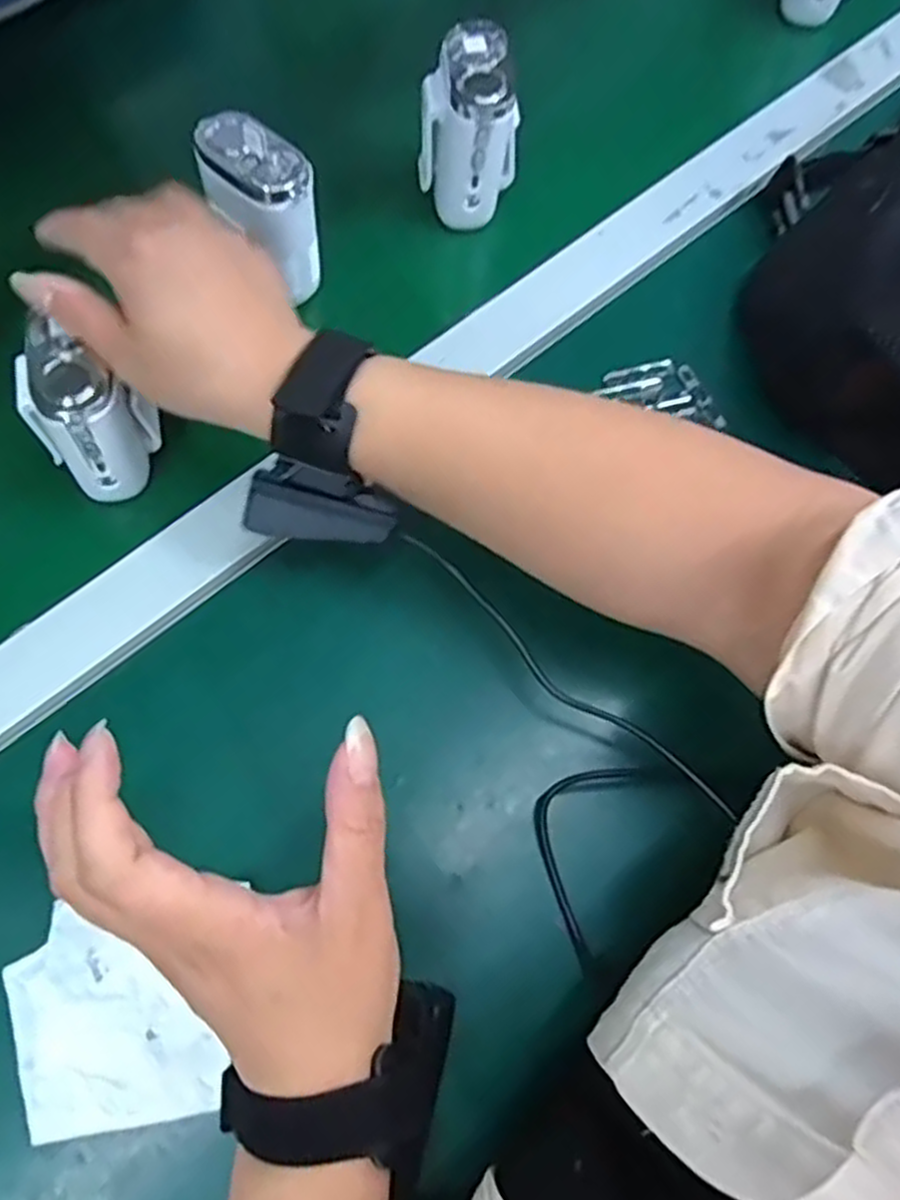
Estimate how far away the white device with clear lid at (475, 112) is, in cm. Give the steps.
Opposite edges: (475, 19), (464, 232)
True span ≈ 12.6 cm
Span in pixels = √((475 - 464)² + (232 - 19)²) = 213 px
Focal length ≈ 790 px
Distance from the camera = focal length · true span / span in pixels = 790 · 12.6 / 213 = 46.7 cm
